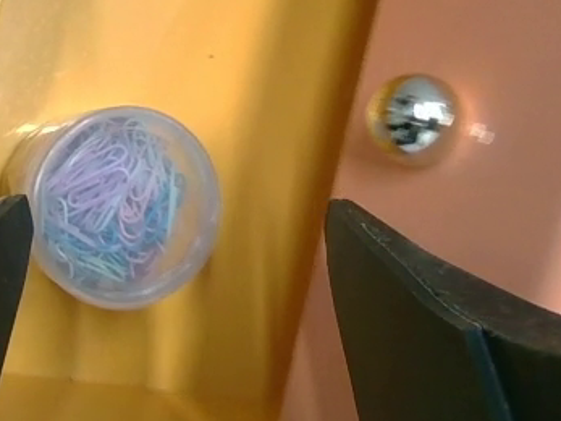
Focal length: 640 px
Question: would 6 centimeters of forward travel leave the gripper short of the drawer at column 185, row 7
Answer: Yep

